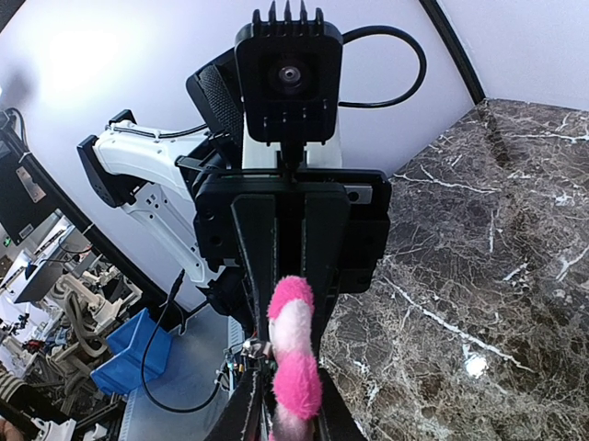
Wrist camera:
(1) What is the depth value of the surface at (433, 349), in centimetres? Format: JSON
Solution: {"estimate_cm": 33.1}
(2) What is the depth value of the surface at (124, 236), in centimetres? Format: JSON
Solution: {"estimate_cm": 71.2}
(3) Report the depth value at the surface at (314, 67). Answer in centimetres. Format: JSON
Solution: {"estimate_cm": 9.9}
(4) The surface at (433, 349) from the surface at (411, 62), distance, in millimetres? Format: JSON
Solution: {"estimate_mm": 653}
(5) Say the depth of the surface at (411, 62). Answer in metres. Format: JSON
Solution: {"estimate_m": 0.666}
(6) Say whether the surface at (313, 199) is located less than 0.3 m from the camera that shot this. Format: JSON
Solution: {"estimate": true}
